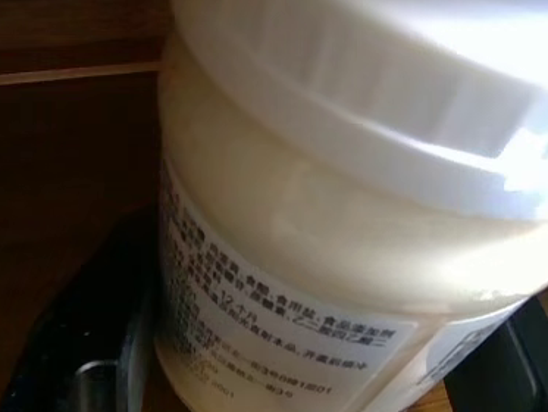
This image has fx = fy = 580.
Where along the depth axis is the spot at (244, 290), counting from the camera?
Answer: ~6.4 cm
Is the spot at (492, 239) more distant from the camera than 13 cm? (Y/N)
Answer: N
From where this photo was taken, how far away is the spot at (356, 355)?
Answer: ~6.7 cm
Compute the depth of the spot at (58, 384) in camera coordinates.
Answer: ~6.6 cm
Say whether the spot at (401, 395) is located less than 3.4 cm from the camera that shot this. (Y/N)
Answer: N
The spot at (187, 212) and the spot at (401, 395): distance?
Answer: ~3.9 cm
